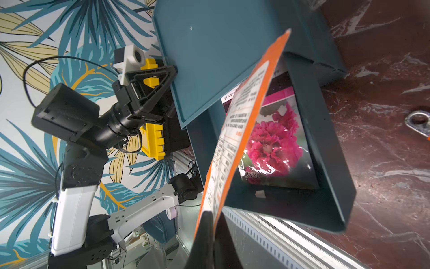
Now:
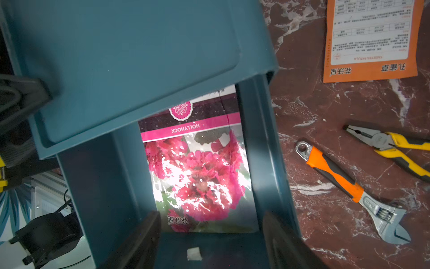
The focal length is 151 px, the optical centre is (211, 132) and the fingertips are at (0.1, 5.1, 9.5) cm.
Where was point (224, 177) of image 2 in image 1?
[283, 140]
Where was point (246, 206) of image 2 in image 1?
[304, 165]
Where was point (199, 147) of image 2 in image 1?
[263, 118]
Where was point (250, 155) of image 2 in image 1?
[304, 121]
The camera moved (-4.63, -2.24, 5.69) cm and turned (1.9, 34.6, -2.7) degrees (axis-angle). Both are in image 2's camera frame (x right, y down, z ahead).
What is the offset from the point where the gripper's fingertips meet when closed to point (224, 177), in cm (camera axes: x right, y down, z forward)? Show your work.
In image 1: (283, 140)
Lens distortion: small
Without the rotation = (283, 140) rotated by (-1.9, -34.6, 2.7) degrees = (186, 145)
Parallax in x = 186 - 224 = -38 px
Pixels from centre = 186 - 211 = -25 px
Depth = (focal length * move right - pixels from centre * move ahead) / parallax = (151 * (-4.63) - (-25) * 5.69) / (-38) = (-699.13 - (-142.25)) / (-38) = -556.88 / (-38) = 14.7 cm
Right of the camera ≈ 1.2 cm
Down from the camera ≈ 4.1 cm
Offset = (right, down, depth) - fingertips = (1.2, 4.1, 14.7) - (0.1, 5.1, 9.5) = (1.1, -1.0, 5.2) cm
Would closing now pinch that exact spot? no
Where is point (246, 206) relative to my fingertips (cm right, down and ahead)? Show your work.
In image 1: (304, 165)
Lens distortion: small
Without the rotation = (304, 165) rotated by (-1.9, -34.6, 2.7) degrees = (202, 167)
Parallax in x = 202 - 246 = -44 px
Pixels from centre = 202 - 211 = -9 px
Depth = (focal length * move right - pixels from centre * move ahead) / parallax = (151 * (-4.63) - (-9) * 5.69) / (-44) = (-699.13 - (-51.21)) / (-44) = -647.92 / (-44) = 14.7 cm
Right of the camera ≈ 3.4 cm
Down from the camera ≈ 6.7 cm
Offset = (right, down, depth) - fingertips = (3.4, 6.7, 14.7) - (0.1, 5.1, 9.5) = (3.3, 1.6, 5.2) cm
Would closing now pinch that exact spot? no
